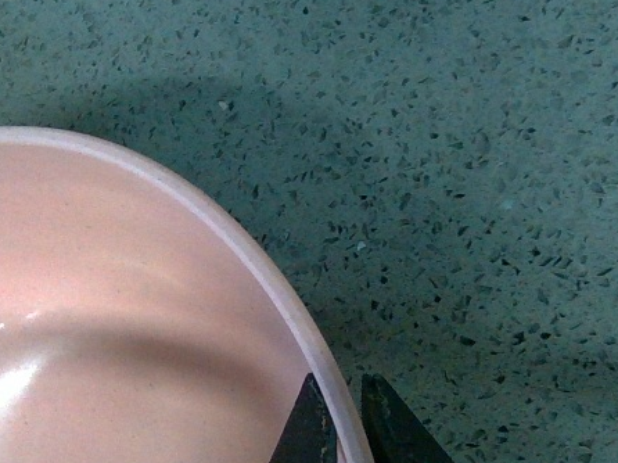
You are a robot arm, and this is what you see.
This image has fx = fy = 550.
How far does the camera sit from the spot at pixel column 602, row 352? Measure in mm.
Answer: Approximately 124mm.
what depth is the bowl at column 3, row 388 at
Measure in mm.
Answer: Approximately 128mm.
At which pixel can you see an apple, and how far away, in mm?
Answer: No apple in view, so I can't say.
